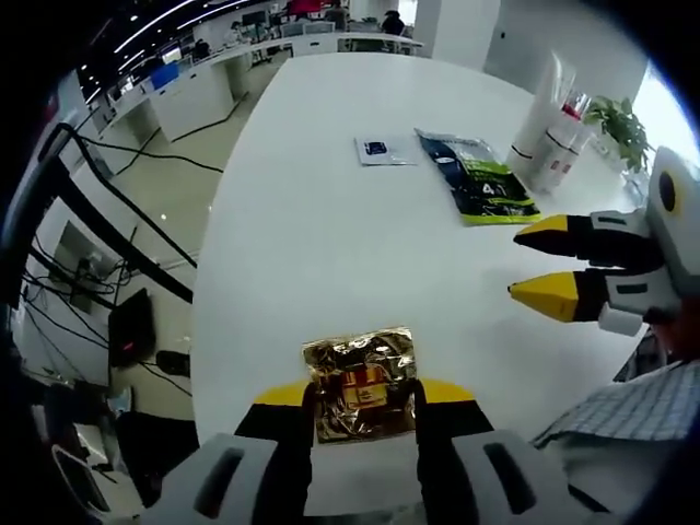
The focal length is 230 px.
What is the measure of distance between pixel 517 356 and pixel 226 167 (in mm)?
312

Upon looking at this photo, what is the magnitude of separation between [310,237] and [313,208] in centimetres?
2.8

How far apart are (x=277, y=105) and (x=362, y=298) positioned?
0.323m

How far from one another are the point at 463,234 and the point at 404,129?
154 millimetres

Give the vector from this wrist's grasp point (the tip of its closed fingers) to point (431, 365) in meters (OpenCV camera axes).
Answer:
(0.045, 0.002, 0.000)

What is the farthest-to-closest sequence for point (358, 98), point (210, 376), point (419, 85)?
point (419, 85) > point (358, 98) > point (210, 376)

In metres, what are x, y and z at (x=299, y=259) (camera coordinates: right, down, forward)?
(-0.041, -0.011, 0.152)

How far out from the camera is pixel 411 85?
0.307 metres

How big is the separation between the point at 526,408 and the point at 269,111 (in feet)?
1.442

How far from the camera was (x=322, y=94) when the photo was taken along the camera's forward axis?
0.907 feet

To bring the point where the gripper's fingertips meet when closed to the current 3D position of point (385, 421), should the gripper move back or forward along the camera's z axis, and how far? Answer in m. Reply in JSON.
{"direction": "back", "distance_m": 0.020}

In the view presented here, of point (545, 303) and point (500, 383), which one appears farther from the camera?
point (500, 383)

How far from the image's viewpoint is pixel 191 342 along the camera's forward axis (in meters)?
0.125

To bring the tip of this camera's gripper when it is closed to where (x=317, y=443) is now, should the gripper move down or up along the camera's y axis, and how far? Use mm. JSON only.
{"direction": "down", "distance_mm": 43}

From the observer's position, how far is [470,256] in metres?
0.156

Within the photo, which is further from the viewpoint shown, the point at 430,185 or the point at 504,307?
the point at 430,185

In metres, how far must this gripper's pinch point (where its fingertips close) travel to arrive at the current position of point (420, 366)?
0.038

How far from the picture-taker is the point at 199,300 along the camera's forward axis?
0.452ft

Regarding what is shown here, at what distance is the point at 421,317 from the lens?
5.40 inches

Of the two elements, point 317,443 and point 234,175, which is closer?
point 317,443

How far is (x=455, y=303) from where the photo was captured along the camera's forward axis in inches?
5.56

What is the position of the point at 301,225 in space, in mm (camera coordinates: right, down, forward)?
(-43, -37, 164)

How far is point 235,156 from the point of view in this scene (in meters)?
0.206

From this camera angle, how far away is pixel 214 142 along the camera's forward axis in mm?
1466

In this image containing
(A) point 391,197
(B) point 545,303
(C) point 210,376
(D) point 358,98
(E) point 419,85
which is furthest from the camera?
(E) point 419,85

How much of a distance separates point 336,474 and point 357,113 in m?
0.354

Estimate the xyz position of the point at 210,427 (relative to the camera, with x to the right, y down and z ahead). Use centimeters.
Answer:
(-9.6, 9.7, 10.1)
